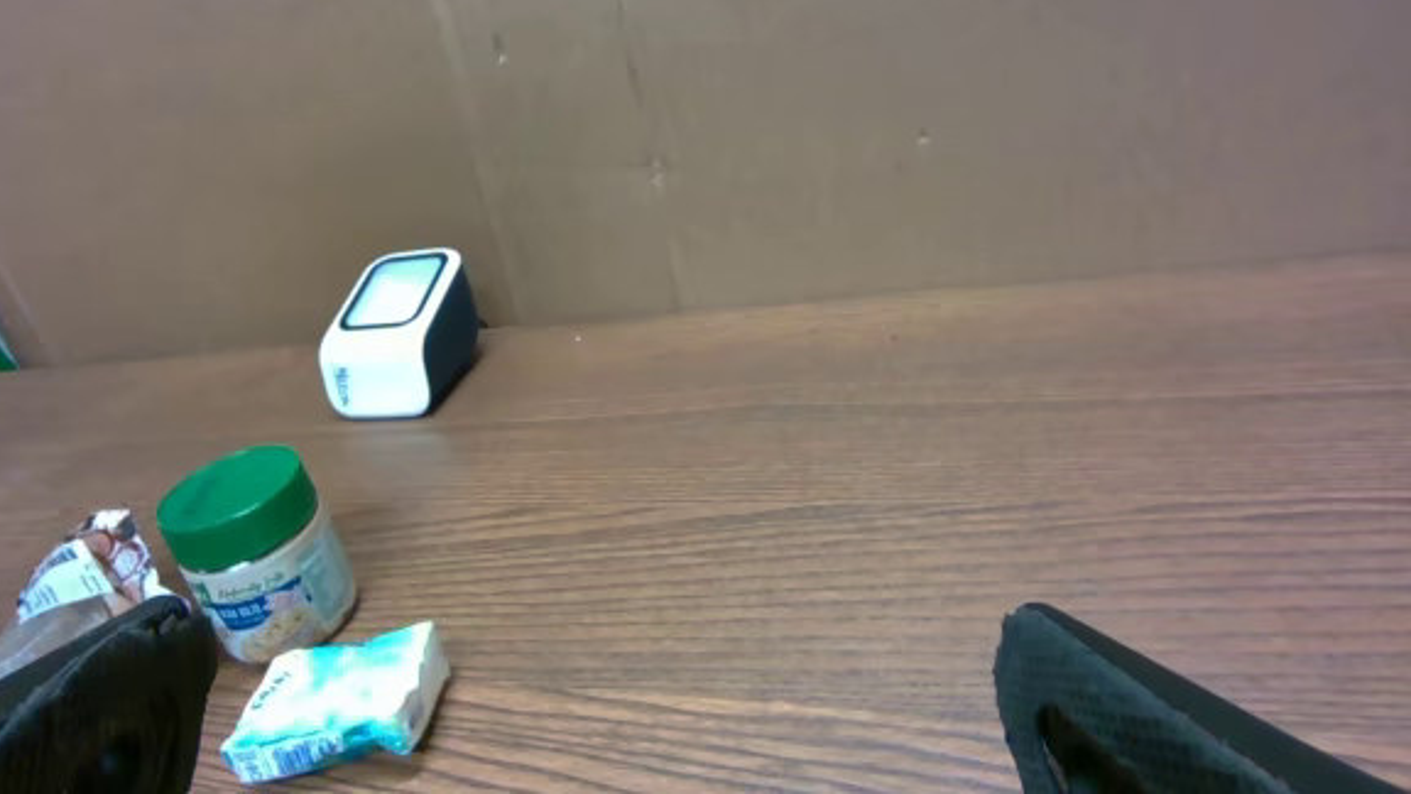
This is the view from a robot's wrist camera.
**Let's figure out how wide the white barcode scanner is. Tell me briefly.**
Around 4.6 in across.

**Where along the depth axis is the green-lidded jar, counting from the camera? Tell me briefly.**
13.6 in, roughly.

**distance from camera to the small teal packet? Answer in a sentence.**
Its depth is about 11.9 in.

